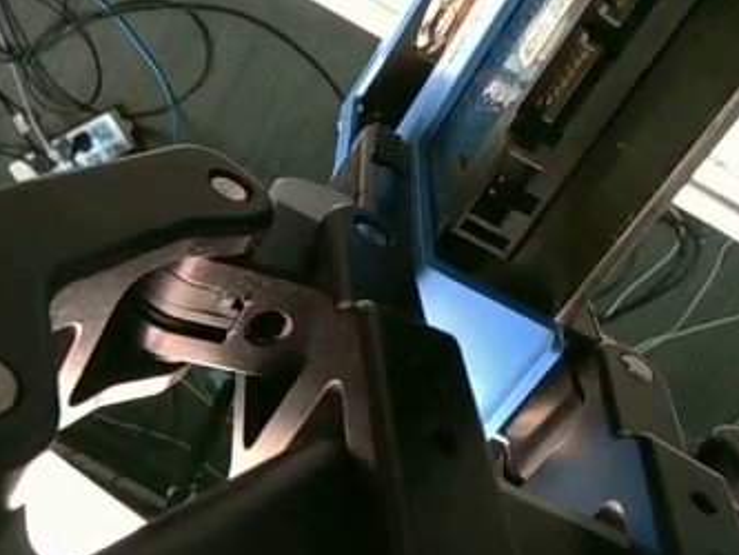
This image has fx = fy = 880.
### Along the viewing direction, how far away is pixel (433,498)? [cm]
7.9 cm

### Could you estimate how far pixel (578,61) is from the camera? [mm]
125 mm

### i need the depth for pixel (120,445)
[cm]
179.6 cm

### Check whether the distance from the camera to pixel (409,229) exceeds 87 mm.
Yes

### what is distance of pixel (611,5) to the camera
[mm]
121 mm

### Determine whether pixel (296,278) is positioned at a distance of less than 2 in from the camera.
No

